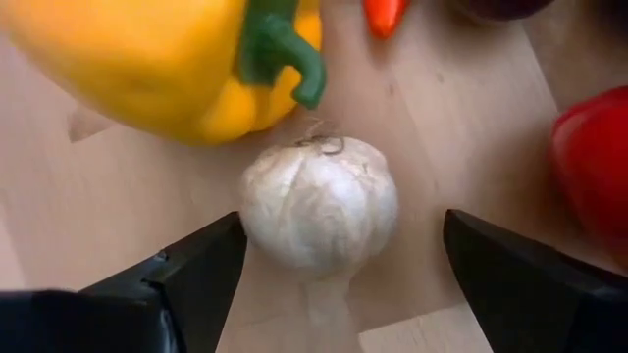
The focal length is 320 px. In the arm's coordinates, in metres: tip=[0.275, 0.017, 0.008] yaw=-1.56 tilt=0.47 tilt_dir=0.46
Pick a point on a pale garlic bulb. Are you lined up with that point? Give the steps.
Pale garlic bulb: pixel (319, 204)
Going straight down, the gripper lands at: (346, 231)
Gap right in the image ≈ -0.004 m
Gap up in the image ≈ 0.010 m
Image right, in the arm's axes = (cos(yaw), sin(yaw)) = (cos(-1.56), sin(-1.56)) = (0.011, -1.000)
Image up, in the arm's axes = (-sin(yaw), cos(yaw)) = (1.000, 0.011)
Move = gap right × image right + gap up × image up = -0.004 × (0.011, -1.000) + 0.010 × (1.000, 0.011) = (0.010, 0.004) m
New position = tip + move = (0.275, 0.017) + (0.010, 0.004) = (0.285, 0.021) m
Distance to move = √(0.010² + 0.004²) = 0.011 m
Lined up (within 0.02 m)? 0.011 < 0.02, so yes
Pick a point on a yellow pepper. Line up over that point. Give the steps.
Yellow pepper: pixel (157, 59)
Going straight down, the gripper lands at: (346, 231)
Gap right in the image ≈ -0.034 m
Gap up in the image ≈ 0.041 m
Image right, in the arm's axes = (cos(yaw), sin(yaw)) = (cos(-1.56), sin(-1.56)) = (0.011, -1.000)
Image up, in the arm's axes = (-sin(yaw), cos(yaw)) = (1.000, 0.011)
Move = gap right × image right + gap up × image up = -0.034 × (0.011, -1.000) + 0.041 × (1.000, 0.011) = (0.041, 0.034) m
New position = tip + move = (0.275, 0.017) + (0.041, 0.034) = (0.316, 0.051) m
Distance to move = √(0.041² + 0.034²) = 0.053 m
Lined up already (within 0.02 m)? 0.053 ≥ 0.02, so no
